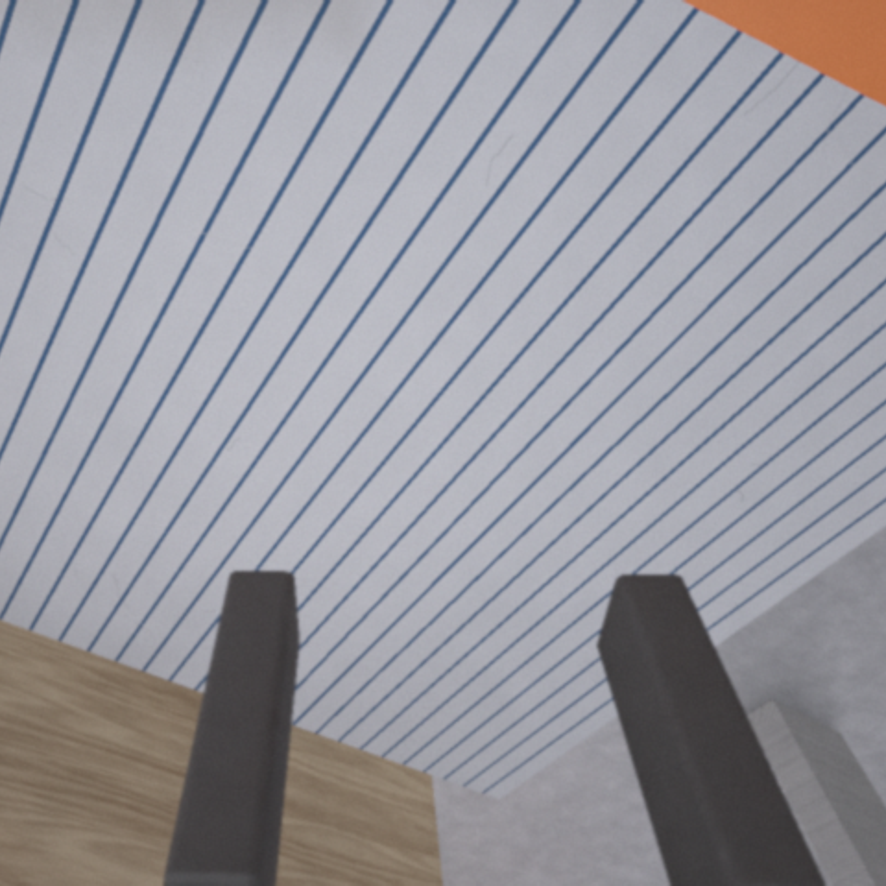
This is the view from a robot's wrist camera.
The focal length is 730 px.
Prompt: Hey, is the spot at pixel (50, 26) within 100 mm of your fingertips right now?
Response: no

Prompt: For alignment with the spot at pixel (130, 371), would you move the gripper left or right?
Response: left

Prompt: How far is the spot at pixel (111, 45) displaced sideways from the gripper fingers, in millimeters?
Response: 92 mm left

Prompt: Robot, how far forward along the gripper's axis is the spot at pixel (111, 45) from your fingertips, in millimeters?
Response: 197 mm

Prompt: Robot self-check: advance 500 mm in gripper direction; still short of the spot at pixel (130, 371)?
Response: no

